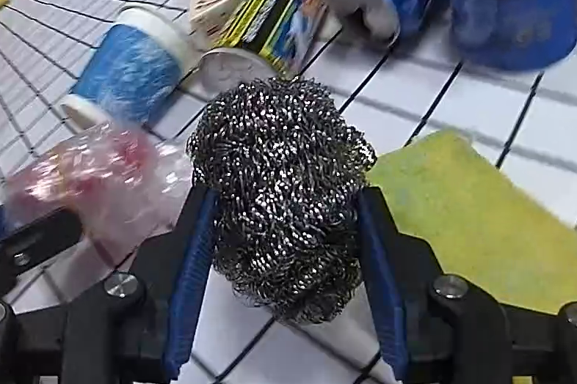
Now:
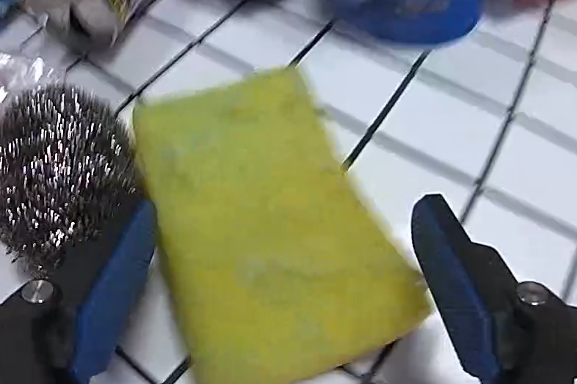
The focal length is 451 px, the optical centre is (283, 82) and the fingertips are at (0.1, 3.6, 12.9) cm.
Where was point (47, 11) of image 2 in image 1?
[218, 90]
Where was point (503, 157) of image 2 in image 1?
out of view
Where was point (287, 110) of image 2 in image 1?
[458, 156]
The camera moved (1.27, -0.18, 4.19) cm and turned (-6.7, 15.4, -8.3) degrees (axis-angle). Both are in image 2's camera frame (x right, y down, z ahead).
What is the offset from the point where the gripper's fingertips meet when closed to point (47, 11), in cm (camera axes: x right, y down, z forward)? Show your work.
Same point in image 1: (218, 90)
Lens distortion: too large to triangulate
Estimated depth: about 20.1 cm
Right of the camera: about -11.8 cm
Down from the camera: about -3.6 cm
Offset = (right, down, depth) - fingertips = (-11.8, -3.6, 20.1) - (0.1, 3.6, 12.9) = (-11.9, -7.2, 7.2) cm
Would closing now pinch that exact spot? no
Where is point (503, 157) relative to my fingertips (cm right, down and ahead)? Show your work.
Same point in image 1: out of view, so can't triangulate
Estimated depth: about 15.3 cm
Right of the camera: about 8.3 cm
Down from the camera: about 2.8 cm
Offset = (right, down, depth) - fingertips = (8.3, 2.8, 15.3) - (0.1, 3.6, 12.9) = (8.2, -0.8, 2.4) cm
Would closing now pinch that exact spot? no
